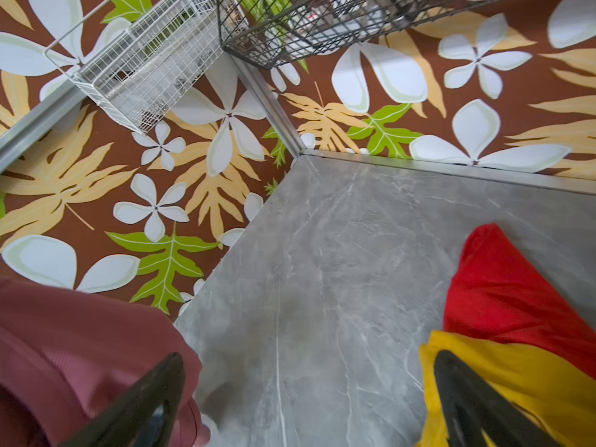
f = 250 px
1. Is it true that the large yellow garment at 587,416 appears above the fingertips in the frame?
No.
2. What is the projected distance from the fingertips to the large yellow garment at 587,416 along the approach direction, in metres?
About 0.028 m, forward only.
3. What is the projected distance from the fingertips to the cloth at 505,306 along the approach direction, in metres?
About 0.130 m, forward only.
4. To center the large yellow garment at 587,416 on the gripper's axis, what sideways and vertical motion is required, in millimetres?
It's 183 mm right and 91 mm down.
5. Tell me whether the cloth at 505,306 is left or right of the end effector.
From what I can see, right.
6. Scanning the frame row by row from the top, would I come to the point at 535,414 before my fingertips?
No.
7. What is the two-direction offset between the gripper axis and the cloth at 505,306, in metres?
It's 0.206 m right and 0.101 m down.
